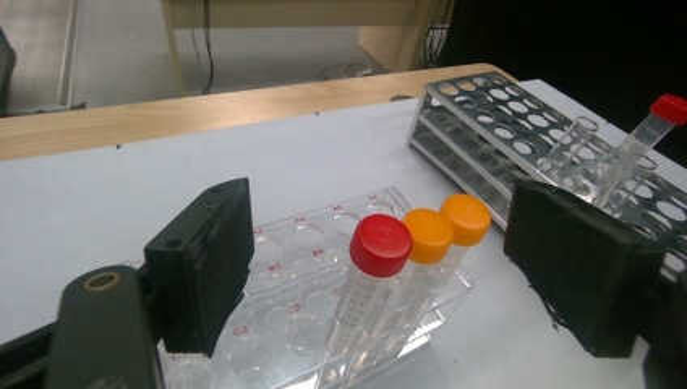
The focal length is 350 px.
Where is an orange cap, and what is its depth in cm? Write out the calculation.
Location: (428, 224)
Edge pixels: (426, 210), (433, 263)
Apparent span = √((433 - 426)² + (263 - 210)²) = 53 px
Physical span ≈ 2.1 cm
Distance from the camera = focal length · physical span / apparent span = 350 · 2.1 / 53 = 13.9 cm
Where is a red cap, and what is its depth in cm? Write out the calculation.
Location: (383, 239)
Edge pixels: (366, 273), (393, 218)
Apparent span = √((393 - 366)² + (273 - 218)²) = 61 px
Physical span ≈ 2.2 cm
Distance from the camera = focal length · physical span / apparent span = 350 · 2.2 / 61 = 12.6 cm
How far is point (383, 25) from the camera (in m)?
1.665
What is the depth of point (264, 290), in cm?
16.4
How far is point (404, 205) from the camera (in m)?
0.215
